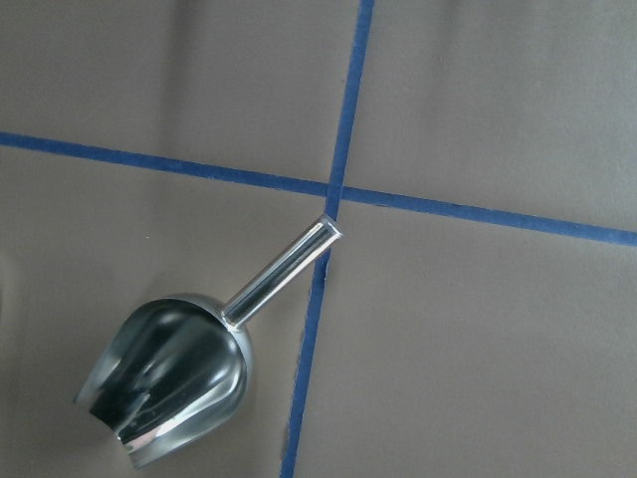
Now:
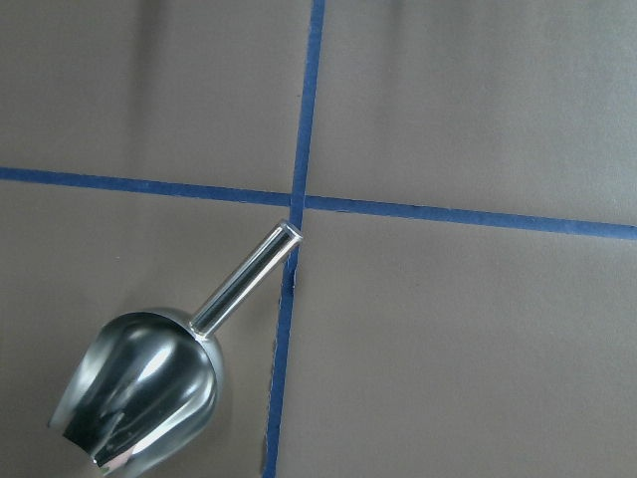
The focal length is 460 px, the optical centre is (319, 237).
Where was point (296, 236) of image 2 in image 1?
[336, 233]
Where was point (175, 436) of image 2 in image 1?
[201, 420]
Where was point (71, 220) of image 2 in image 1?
[100, 196]
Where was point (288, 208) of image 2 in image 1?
[324, 198]
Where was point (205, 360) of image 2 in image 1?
[234, 349]
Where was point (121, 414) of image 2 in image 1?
[148, 395]
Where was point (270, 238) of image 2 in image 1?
[309, 233]
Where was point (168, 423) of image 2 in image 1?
[195, 407]
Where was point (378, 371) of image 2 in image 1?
[405, 369]
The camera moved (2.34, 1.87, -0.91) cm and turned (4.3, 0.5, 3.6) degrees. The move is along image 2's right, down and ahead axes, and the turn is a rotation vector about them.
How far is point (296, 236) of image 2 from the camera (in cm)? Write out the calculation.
Same point in image 1: (336, 233)
Lens distortion: small
Corrected for the turn = (336, 233) rotated by (-4.3, -0.5, -3.6) degrees = (333, 267)
Parallax in x = 333 - 296 = 37 px
Pixels from centre = 333 - 319 = 14 px
Depth = (focal length * move right - pixels from centre * move ahead) / parallax = (460 * 2.34 - 14 * (-0.91)) / 37 = (1076.4 - (-12.74)) / 37 = 1089.14 / 37 = 29.4 cm
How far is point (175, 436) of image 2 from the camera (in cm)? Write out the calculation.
Same point in image 1: (201, 420)
Lens distortion: small
Corrected for the turn = (201, 420) rotated by (-4.3, -0.5, -3.6) degrees = (206, 469)
Parallax in y = 469 - 436 = 33 px
Pixels from centre = 469 - 237 = 232 px
Depth = (focal length * move down - pixels from centre * move ahead) / parallax = (460 * 1.87 - 232 * (-0.91)) / 33 = (860.2 - (-211.12)) / 33 = 1071.32 / 33 = 32.5 cm
